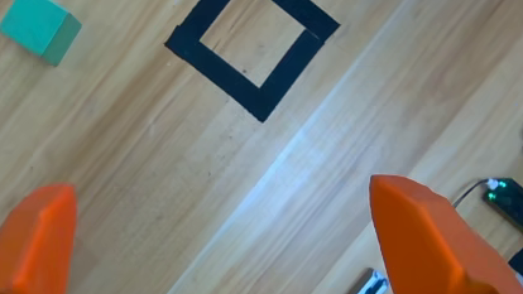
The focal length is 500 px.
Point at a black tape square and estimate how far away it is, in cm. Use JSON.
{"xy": [260, 100], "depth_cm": 40.5}
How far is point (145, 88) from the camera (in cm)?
40.8
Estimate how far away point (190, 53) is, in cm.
40.6
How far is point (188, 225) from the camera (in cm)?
40.9
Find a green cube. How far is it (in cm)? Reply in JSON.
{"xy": [38, 24], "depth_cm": 37.0}
